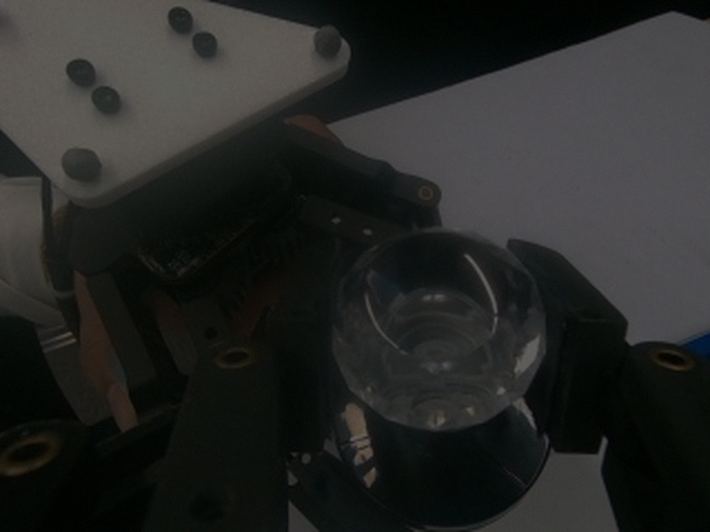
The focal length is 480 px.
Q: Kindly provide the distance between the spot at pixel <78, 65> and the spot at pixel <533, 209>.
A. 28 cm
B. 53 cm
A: A.
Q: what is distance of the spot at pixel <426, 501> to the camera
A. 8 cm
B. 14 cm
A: A.
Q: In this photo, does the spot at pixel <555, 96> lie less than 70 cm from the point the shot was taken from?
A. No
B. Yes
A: B.
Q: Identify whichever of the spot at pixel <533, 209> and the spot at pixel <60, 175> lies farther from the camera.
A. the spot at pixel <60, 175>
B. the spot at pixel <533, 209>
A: B.
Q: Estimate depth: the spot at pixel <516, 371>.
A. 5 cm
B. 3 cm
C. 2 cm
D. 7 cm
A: D.
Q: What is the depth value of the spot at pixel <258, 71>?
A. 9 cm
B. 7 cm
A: A.
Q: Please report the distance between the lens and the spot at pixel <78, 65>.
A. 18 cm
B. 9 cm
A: B.
